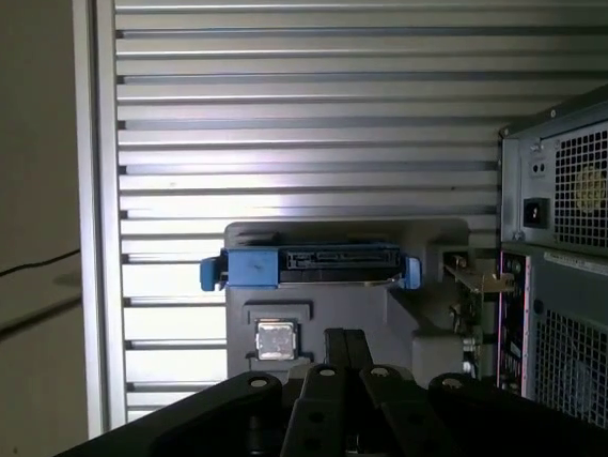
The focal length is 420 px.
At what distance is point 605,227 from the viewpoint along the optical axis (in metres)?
0.256

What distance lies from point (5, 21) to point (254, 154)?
3.951 ft

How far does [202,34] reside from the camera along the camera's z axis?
372mm

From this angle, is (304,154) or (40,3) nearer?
(304,154)

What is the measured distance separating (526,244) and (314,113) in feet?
0.688

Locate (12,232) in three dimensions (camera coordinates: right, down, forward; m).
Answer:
(-0.810, 0.012, 1.182)

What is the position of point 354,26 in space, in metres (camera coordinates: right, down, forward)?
(0.044, -0.178, 0.369)

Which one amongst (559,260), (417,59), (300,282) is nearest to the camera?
(300,282)

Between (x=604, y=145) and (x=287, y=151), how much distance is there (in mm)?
236

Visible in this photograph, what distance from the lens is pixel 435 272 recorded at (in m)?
0.369

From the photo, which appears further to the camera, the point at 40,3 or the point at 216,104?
the point at 40,3

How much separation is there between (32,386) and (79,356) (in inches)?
6.43

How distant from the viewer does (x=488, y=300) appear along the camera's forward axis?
0.381 meters

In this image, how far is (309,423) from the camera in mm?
86

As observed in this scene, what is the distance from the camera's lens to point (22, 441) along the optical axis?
1214mm

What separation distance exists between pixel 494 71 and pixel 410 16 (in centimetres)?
8.9

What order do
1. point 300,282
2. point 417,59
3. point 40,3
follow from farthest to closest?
point 40,3 → point 417,59 → point 300,282

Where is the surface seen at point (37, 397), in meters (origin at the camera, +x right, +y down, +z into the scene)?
(-0.753, 0.478, 1.204)

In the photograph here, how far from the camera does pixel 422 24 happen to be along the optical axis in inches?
14.49

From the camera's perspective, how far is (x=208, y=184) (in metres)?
0.380

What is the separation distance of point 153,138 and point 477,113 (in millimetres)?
290

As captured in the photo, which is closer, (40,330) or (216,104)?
(216,104)

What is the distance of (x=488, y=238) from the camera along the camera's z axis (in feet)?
1.238
